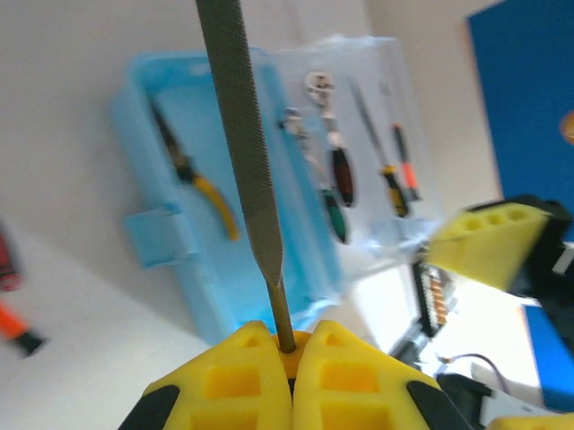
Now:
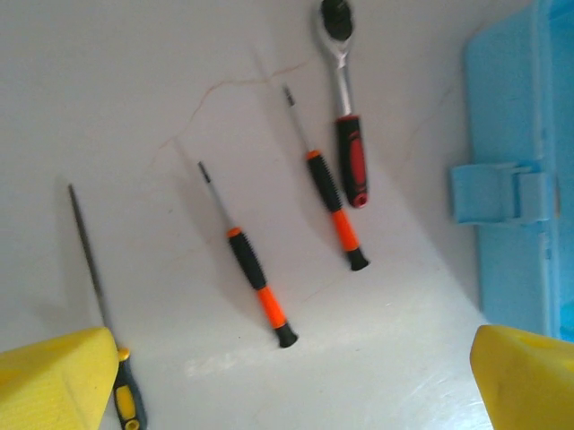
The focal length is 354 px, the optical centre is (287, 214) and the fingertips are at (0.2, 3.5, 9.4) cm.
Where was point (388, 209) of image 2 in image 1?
[61, 277]
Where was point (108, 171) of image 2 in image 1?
out of view
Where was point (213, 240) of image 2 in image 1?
out of view
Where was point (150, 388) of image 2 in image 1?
out of view
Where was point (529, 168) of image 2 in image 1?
[170, 211]
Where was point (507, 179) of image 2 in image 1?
[163, 222]
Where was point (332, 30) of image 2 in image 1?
out of view
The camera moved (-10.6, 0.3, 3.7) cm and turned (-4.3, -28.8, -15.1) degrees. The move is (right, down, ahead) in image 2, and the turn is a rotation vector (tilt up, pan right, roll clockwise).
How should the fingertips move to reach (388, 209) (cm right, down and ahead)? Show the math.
In image 1: (61, 277)
Lens distortion: small
With the camera's turn undone = (61, 277) rotated by (4.3, 28.8, 15.1) degrees = (259, 212)
Parallax in x = 259 − 388 = -129 px
Pixels from centre = 259 − 287 = -28 px
Depth = (focal length × move right − pixels from centre × move ahead) / parallax = (354 × (-10.6) − (-28) × 3.7) / (-129) = (-3752.4 − (-103.6)) / (-129) = -3648.8 / (-129) = 28.3 cm
Right of the camera = (x − centre x) × depth / focal length = (388 − 287) × 28.3 / 354 = 8.1 cm
Down from the camera = (y − centre y) × depth / focal length = (209 − 214) × 28.3 / 354 = -0.4 cm
Offset = (right, down, depth) − fingertips = (8.1, -0.4, 28.3) − (0.2, 3.5, 9.4) = (7.9, -3.9, 18.9) cm
Between the fingers? no
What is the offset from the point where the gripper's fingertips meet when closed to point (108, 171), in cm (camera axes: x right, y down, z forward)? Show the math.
In image 1: out of view, so can't triangulate
Estimated depth ≈ 22.3 cm
Right of the camera = (x − centre x) × depth / focal length = (108 − 287) × 22.3 / 354 = -11.3 cm
Down from the camera = (y − centre y) × depth / focal length = (171 − 214) × 22.3 / 354 = -2.7 cm
Offset = (right, down, depth) − fingertips = (-11.3, -2.7, 22.3) − (0.2, 3.5, 9.4) = (-11.5, -6.2, 12.9) cm
Between the fingers? no
